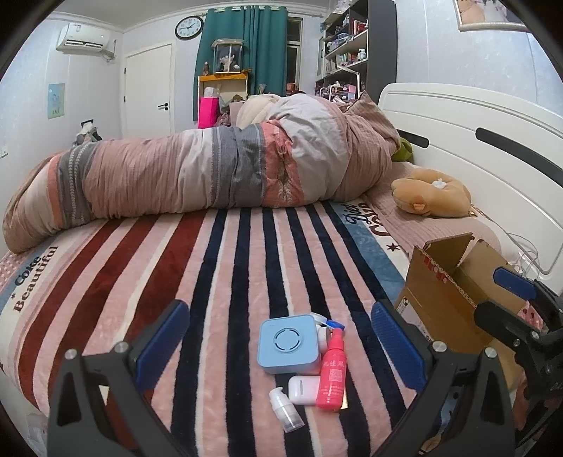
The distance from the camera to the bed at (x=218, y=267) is 17 in.
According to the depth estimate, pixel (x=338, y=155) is 22 in from the camera.
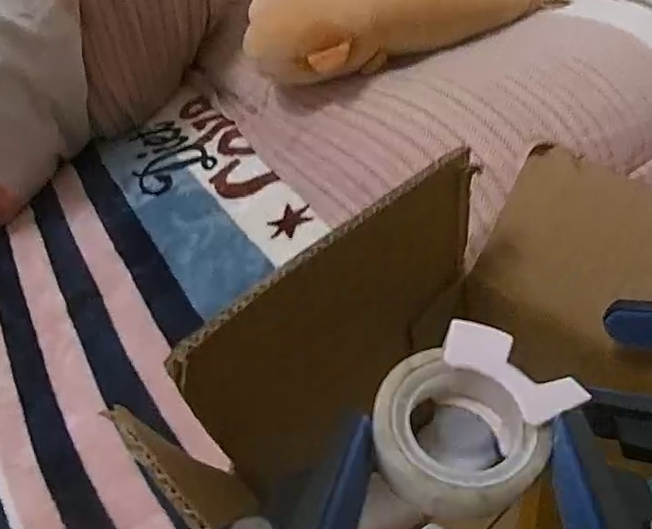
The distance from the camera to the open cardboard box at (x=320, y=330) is 7 in.
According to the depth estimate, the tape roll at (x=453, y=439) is 5 in from the camera.
